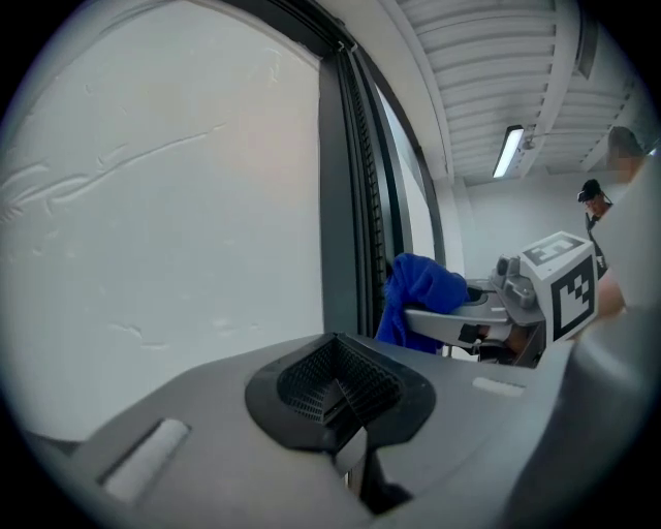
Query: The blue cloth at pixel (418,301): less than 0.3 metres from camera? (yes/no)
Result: yes
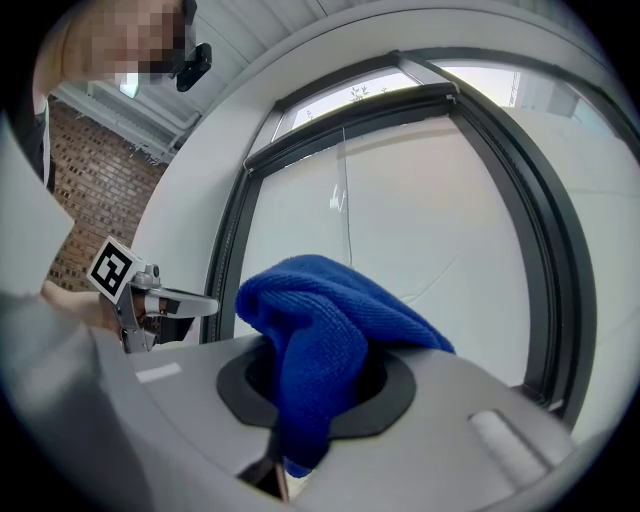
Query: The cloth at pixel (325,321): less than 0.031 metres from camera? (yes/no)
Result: no
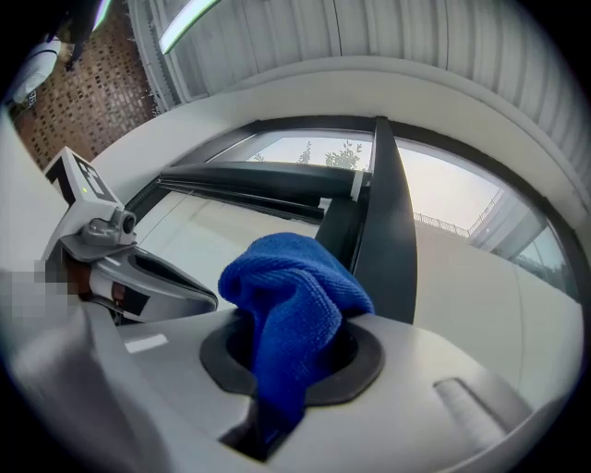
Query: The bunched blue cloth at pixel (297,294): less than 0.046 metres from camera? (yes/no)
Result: no
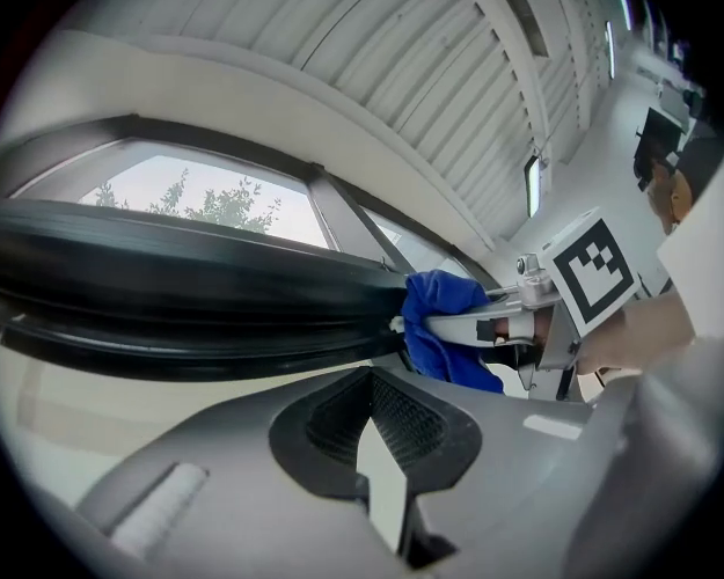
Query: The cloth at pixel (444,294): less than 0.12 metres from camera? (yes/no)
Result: no
